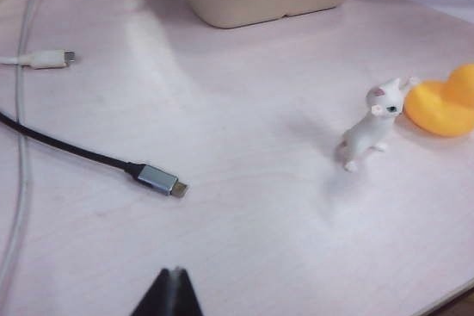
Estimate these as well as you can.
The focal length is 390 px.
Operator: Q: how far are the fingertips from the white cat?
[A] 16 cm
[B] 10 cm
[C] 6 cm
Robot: [A]
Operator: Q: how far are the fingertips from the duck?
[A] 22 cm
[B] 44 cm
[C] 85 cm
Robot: [A]
